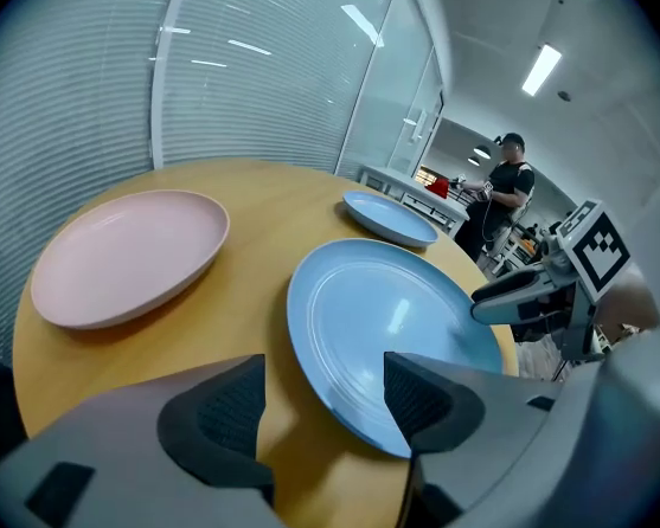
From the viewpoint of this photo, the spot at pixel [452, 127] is 3.10 m away.
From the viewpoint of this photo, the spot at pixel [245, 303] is 0.17 m away.
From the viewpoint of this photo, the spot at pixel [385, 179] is 1.54 m away.
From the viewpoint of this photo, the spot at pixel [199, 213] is 0.23 m away.
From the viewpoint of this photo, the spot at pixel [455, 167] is 3.57 m away.
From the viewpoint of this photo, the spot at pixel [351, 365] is 0.15 m away.
